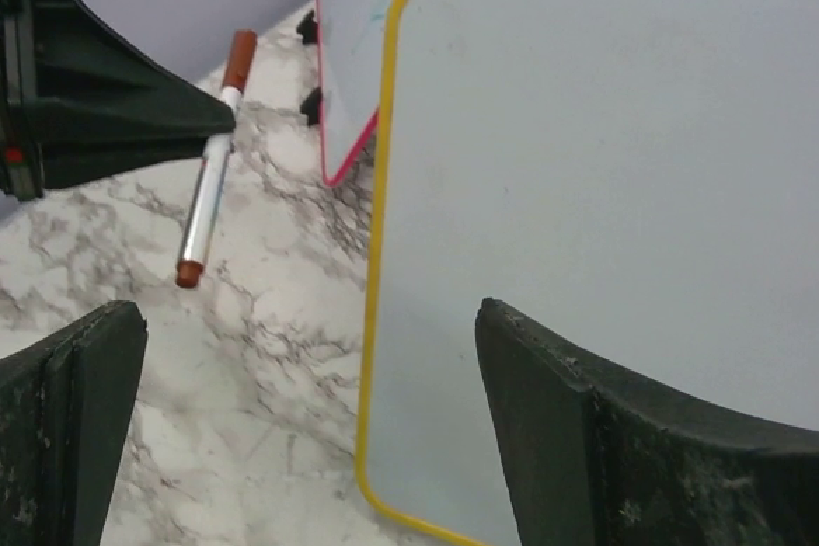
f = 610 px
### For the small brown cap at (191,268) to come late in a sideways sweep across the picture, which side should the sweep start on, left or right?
Right.

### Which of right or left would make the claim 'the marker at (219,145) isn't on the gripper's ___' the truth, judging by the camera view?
Right.

